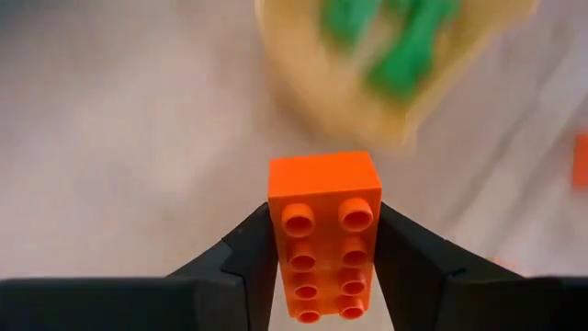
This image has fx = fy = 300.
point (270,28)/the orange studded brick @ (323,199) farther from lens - point (270,28)
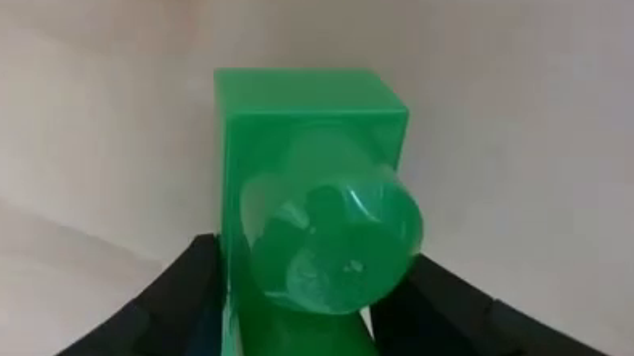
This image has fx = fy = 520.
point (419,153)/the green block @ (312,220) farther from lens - point (419,153)
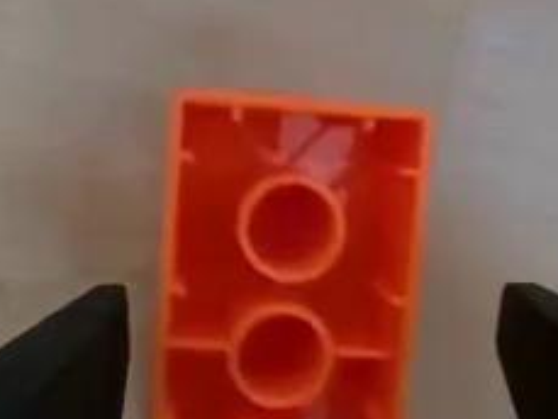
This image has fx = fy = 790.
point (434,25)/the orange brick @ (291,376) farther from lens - point (434,25)
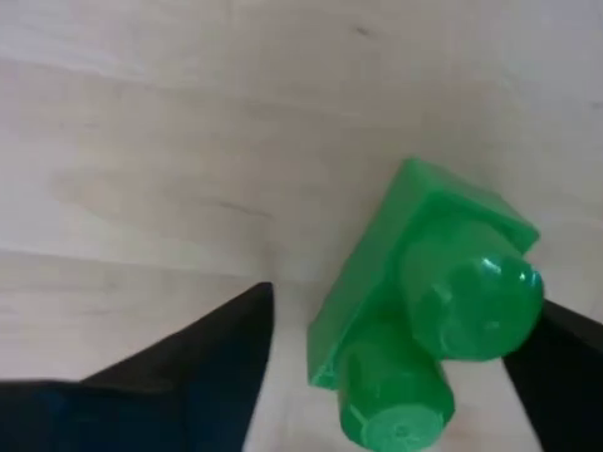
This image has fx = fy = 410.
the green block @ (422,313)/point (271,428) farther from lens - point (271,428)
